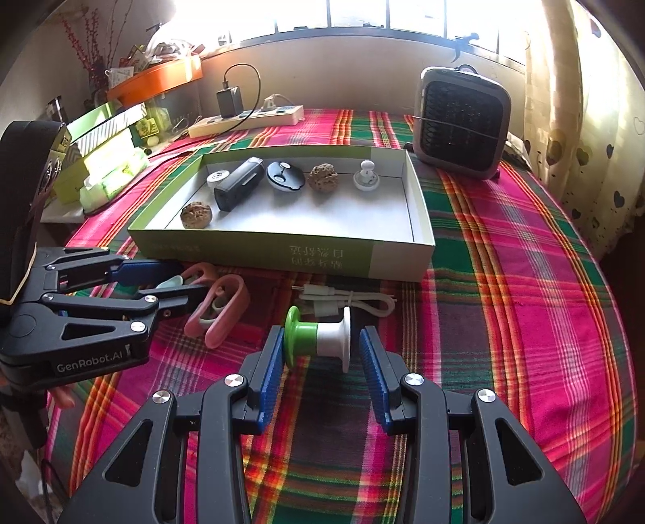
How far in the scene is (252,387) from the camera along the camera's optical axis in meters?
0.07

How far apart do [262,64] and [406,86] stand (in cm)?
36.9

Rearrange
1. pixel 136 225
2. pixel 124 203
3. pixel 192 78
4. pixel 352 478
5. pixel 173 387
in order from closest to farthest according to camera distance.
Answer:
pixel 352 478
pixel 173 387
pixel 136 225
pixel 124 203
pixel 192 78

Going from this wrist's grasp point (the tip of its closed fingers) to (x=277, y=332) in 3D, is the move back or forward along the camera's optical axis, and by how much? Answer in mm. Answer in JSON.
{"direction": "back", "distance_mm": 20}

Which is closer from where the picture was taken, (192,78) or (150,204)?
(150,204)

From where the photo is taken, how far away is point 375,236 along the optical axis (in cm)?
19.1

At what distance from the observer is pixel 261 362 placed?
8.8cm

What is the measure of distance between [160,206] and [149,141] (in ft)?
1.59

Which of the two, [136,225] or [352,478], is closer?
[352,478]

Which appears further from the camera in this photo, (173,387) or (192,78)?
(192,78)

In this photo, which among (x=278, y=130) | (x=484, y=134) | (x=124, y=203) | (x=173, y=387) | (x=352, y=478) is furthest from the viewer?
(x=278, y=130)

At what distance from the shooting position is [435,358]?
0.13m

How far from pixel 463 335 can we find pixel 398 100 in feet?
1.89

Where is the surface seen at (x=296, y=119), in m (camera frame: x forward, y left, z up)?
(0.408, 0.045, 0.287)

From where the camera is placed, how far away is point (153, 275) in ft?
0.50

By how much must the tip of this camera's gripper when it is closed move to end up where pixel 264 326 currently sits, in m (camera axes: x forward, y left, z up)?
(0.018, 0.035, 0.002)

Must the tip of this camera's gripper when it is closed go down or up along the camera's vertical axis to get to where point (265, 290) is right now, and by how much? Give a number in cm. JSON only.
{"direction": "up", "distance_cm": 2.3}

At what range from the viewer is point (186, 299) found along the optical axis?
0.429 ft

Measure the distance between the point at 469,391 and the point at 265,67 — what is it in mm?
728

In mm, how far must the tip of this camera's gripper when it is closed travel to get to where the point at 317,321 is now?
18

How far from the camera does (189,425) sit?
62mm

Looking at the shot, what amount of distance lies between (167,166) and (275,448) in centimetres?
43.4

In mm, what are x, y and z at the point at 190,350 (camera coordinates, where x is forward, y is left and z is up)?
(136, 82, -50)

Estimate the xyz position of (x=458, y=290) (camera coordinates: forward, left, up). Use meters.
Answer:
(0.154, -0.096, -0.014)

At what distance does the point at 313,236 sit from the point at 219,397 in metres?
0.10

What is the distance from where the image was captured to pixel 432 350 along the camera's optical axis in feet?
0.42

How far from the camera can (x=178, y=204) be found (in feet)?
0.76
